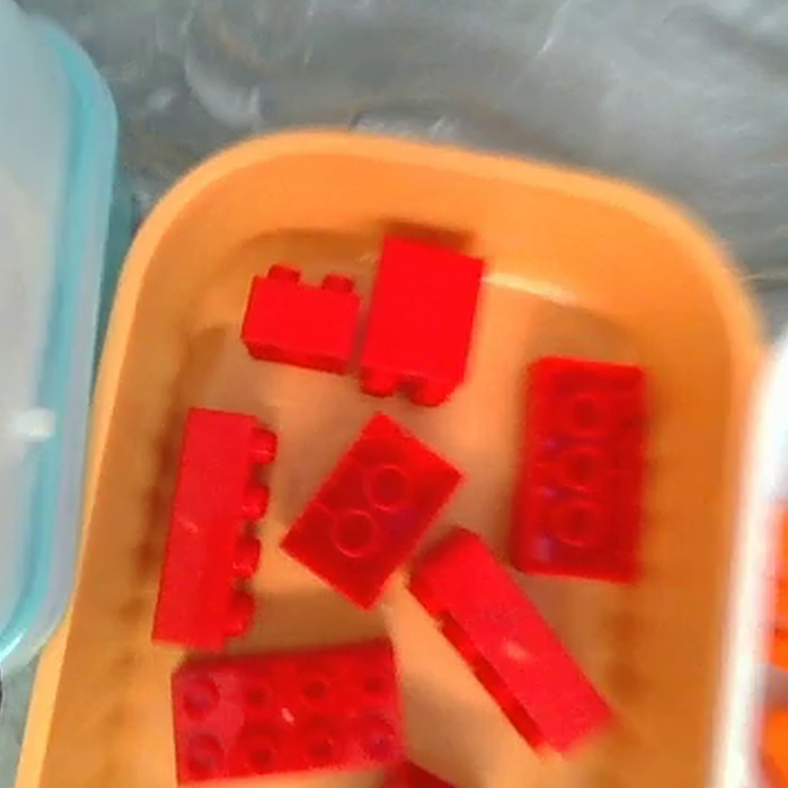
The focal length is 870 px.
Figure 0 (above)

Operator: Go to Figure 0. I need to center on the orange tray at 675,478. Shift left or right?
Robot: Right
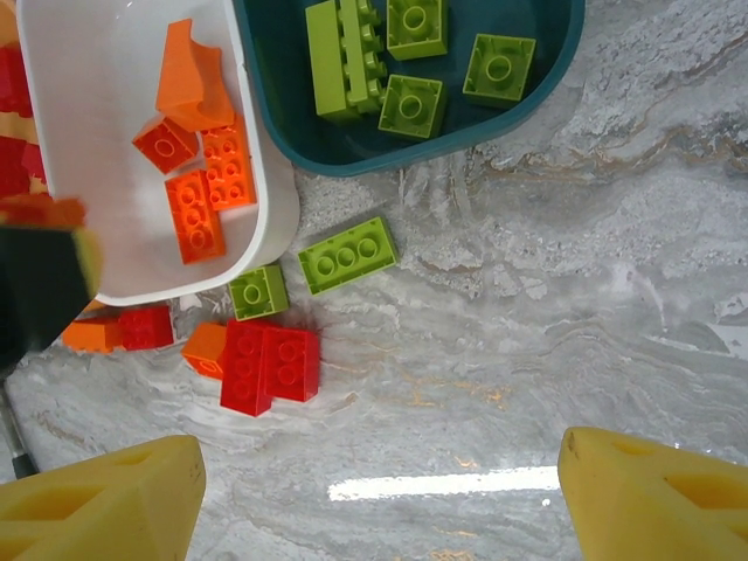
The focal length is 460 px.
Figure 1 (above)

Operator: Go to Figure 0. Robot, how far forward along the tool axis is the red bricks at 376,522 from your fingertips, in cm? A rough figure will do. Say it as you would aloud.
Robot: Thirteen centimetres
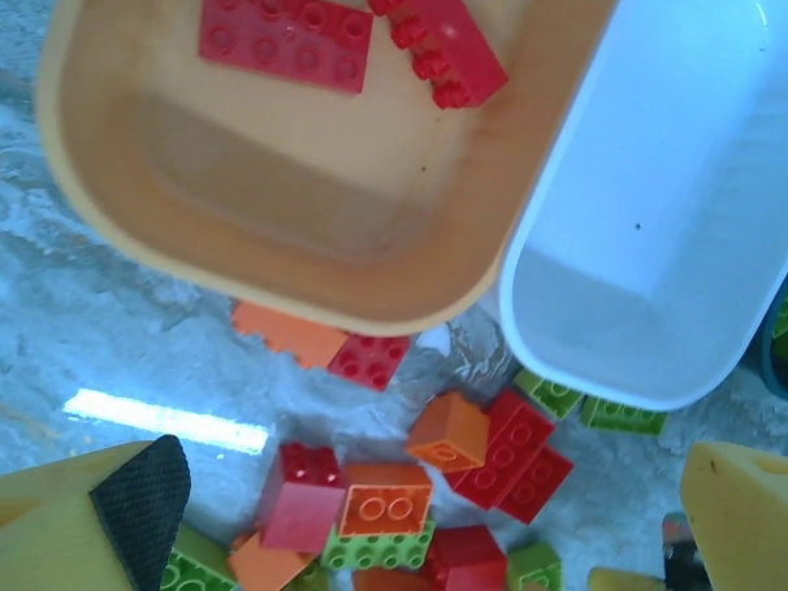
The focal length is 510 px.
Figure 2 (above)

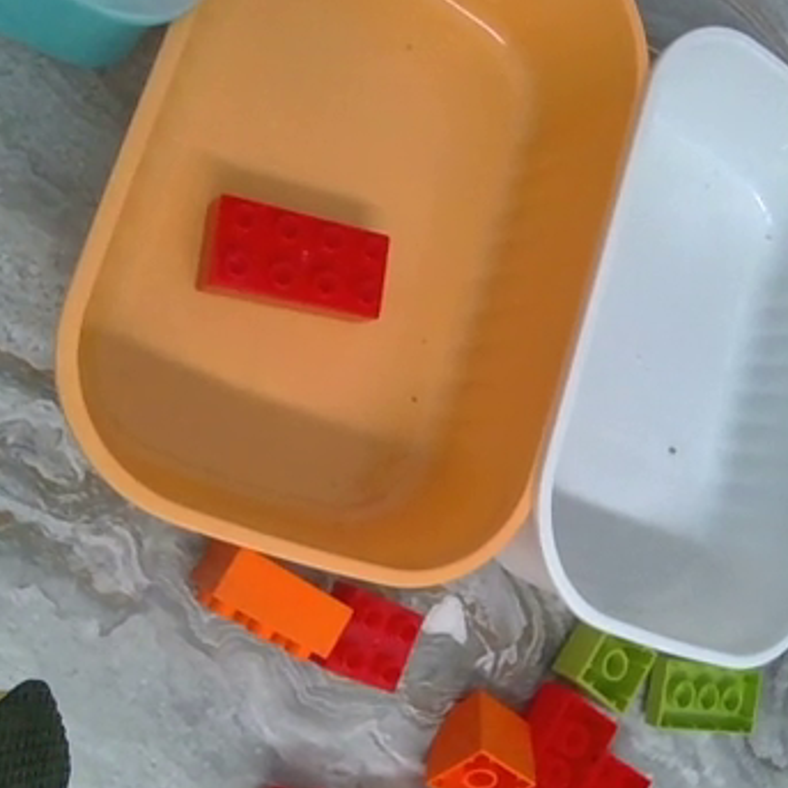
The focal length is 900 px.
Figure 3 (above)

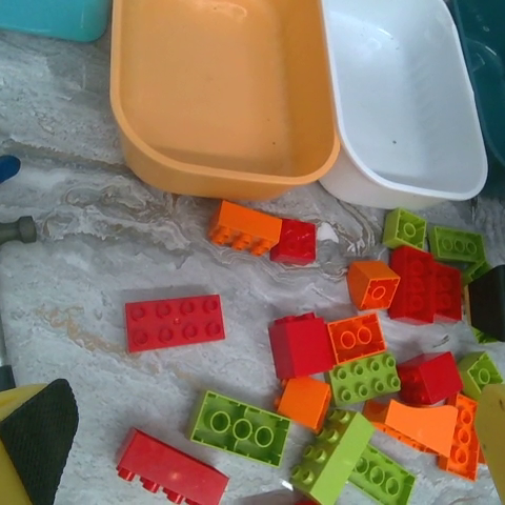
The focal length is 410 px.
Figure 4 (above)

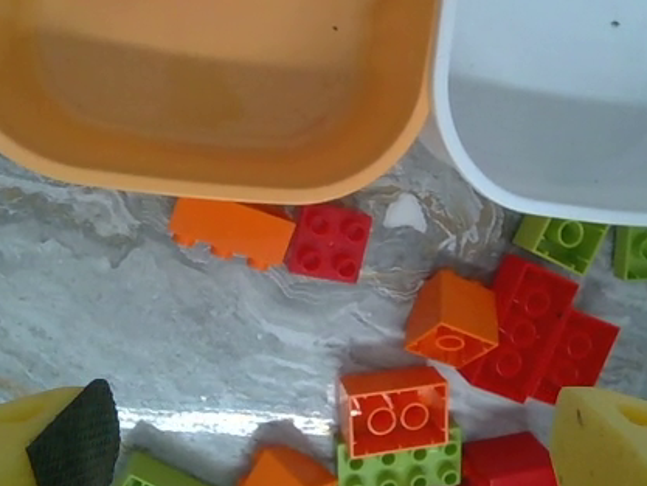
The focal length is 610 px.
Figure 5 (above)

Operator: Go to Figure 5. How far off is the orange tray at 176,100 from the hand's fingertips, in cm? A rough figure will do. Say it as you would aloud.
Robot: Nineteen centimetres
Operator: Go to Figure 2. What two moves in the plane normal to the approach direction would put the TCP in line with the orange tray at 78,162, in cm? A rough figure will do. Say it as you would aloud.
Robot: Left: eleven centimetres, then up: four centimetres
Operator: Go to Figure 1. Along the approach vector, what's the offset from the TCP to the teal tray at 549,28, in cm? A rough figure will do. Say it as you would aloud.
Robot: Twenty centimetres
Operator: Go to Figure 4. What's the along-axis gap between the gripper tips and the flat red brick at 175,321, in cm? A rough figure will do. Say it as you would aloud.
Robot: Sixteen centimetres
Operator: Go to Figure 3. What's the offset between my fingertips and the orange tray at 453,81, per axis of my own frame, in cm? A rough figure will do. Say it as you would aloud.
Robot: Left: zero centimetres, then up: three centimetres, then forward: thirty-two centimetres
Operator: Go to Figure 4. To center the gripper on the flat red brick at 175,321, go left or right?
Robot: Left
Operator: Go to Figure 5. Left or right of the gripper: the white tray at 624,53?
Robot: Right
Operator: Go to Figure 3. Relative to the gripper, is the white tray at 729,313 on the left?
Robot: No
